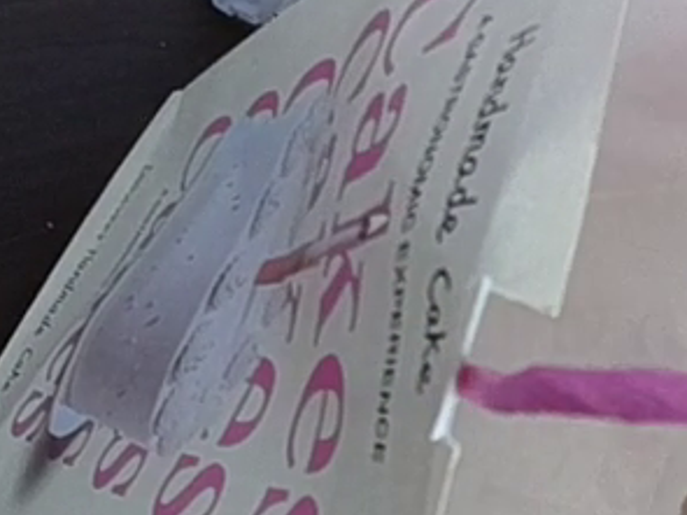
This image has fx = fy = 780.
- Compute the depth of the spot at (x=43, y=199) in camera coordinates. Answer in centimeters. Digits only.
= 37.0
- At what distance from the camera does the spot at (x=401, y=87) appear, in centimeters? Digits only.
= 14.4
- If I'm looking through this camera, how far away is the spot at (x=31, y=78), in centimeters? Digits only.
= 38.7
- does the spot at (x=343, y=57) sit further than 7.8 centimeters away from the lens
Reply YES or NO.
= YES.
